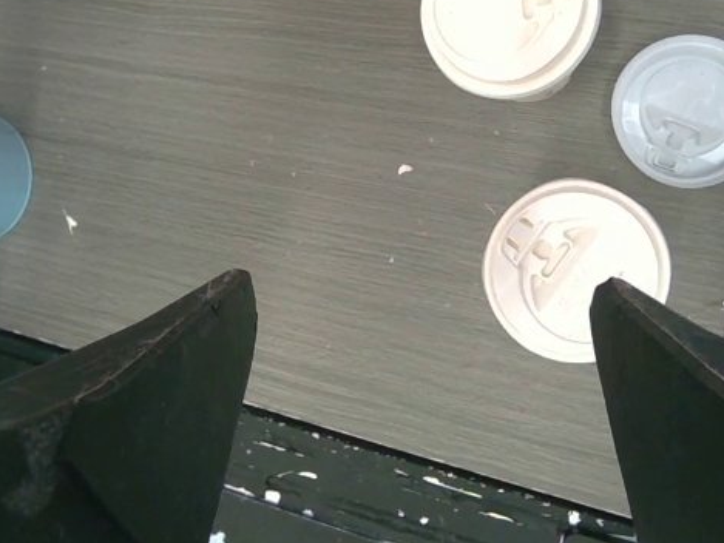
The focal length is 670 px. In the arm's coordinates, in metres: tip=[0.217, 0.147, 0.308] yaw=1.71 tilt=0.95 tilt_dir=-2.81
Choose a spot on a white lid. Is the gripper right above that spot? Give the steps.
White lid: at (576, 236)
Where the gripper would land: (522, 261)
Gap right in the image ≈ 0.026 m
Gap up in the image ≈ 0.012 m
Image right, in the arm's axes = (cos(yaw), sin(yaw)) = (cos(1.71), sin(1.71)) = (-0.139, 0.990)
Image up, in the arm's axes = (-sin(yaw), cos(yaw)) = (-0.990, -0.139)
Move = gap right × image right + gap up × image up = 0.026 × (-0.139, 0.990) + 0.012 × (-0.990, -0.139) = (-0.015, 0.024) m
Target = tip + move = (0.217, 0.147) + (-0.015, 0.024) = (0.202, 0.171) m
Distance to move = √((-0.015)² + 0.024²) = 0.028 m
Lined up (within 0.02 m)? 0.028 ≥ 0.02, so no
